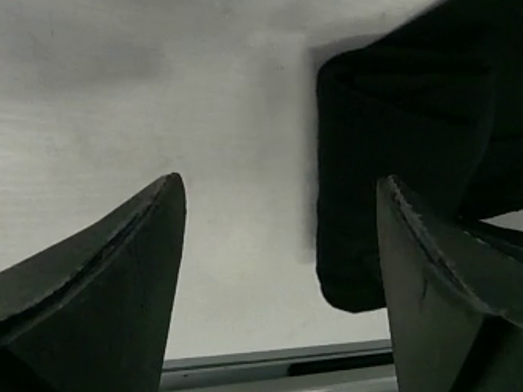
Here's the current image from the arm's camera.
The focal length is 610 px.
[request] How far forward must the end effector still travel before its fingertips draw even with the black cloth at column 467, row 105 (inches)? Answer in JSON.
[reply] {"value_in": 2.5}
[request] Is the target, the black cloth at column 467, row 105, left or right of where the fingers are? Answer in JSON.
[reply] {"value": "right"}
